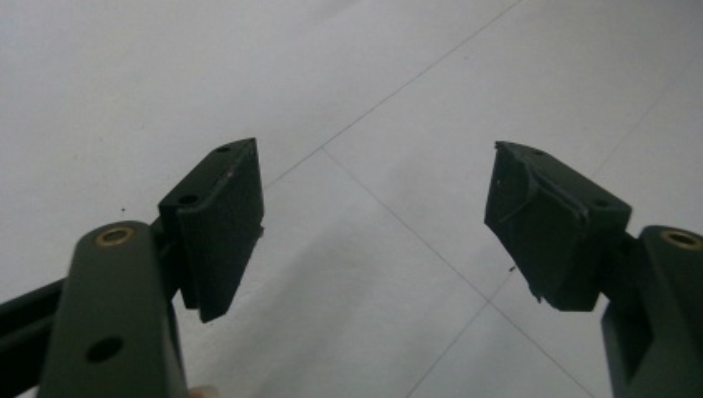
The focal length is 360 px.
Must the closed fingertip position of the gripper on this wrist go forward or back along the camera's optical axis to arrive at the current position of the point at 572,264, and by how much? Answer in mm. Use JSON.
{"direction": "back", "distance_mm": 33}

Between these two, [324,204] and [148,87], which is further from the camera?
[148,87]

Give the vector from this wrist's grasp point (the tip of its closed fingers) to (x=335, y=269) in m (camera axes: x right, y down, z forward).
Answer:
(-0.011, 0.031, 0.027)

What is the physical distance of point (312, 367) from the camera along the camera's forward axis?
0.119 meters

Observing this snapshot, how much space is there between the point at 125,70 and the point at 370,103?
0.124m

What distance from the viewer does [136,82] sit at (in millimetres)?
175

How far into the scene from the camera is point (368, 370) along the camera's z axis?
0.119 metres

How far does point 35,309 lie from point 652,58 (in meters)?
0.272

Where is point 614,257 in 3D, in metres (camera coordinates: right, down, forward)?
(0.052, 0.012, 0.071)

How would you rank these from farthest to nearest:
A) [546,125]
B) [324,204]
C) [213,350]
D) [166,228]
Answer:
[546,125]
[324,204]
[213,350]
[166,228]

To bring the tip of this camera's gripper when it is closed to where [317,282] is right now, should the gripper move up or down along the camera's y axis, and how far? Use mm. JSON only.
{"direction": "down", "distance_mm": 35}

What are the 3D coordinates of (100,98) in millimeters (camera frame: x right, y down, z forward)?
(-120, -48, 170)

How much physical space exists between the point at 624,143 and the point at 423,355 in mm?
137

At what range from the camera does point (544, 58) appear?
19.1 centimetres

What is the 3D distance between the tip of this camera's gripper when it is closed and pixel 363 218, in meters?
0.039

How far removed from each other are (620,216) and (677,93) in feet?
0.561

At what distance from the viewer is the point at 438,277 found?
13.4 cm

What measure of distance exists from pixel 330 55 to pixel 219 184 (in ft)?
0.417

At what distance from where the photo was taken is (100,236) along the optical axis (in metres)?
0.076

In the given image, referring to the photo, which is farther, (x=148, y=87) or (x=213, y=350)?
(x=148, y=87)

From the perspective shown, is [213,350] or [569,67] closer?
[213,350]

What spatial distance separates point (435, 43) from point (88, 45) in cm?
18.3

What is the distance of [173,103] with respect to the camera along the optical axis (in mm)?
170

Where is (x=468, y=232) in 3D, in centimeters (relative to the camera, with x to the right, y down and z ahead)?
(4.6, 1.3, 14.3)

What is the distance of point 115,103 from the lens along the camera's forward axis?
0.554 feet

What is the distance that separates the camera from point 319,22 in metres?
0.199

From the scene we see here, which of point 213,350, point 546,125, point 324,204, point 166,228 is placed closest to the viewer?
point 166,228
